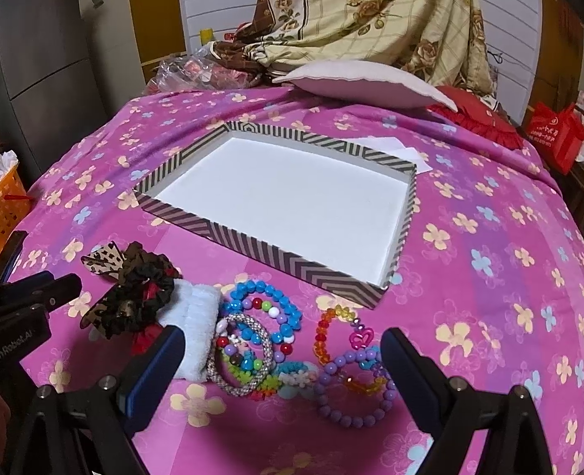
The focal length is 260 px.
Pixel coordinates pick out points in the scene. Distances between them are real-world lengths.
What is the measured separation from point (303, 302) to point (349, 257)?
0.07 metres

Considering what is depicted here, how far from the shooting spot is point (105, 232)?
291 millimetres

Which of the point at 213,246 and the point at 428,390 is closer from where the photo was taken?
the point at 428,390

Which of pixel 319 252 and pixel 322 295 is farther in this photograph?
pixel 319 252

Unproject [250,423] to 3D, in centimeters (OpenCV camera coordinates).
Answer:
(-3.0, 13.9, 15.3)

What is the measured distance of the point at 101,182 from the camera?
370mm

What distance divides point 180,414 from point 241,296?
4.59 inches

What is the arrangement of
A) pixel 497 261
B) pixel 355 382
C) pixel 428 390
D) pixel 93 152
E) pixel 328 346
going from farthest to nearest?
pixel 93 152, pixel 497 261, pixel 328 346, pixel 355 382, pixel 428 390

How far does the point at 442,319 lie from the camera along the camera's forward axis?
20.8cm

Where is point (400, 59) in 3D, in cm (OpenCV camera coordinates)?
(42.9, -70.1, 75.0)

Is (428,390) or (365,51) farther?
(365,51)

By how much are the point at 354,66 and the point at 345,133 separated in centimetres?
20.8

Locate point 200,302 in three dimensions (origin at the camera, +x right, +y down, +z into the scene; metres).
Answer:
(-0.070, 0.049, 0.182)

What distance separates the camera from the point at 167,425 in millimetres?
144

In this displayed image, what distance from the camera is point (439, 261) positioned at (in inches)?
10.12

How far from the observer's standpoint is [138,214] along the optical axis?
313mm

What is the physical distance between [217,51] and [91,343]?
1.07 meters

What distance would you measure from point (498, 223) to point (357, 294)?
29.9 cm

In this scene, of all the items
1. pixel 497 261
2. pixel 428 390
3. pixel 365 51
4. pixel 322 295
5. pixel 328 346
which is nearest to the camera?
pixel 428 390

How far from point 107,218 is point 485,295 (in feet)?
1.67

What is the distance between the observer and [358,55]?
0.70 m

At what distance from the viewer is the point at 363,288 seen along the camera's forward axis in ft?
0.66

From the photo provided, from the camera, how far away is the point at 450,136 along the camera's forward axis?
1.530ft
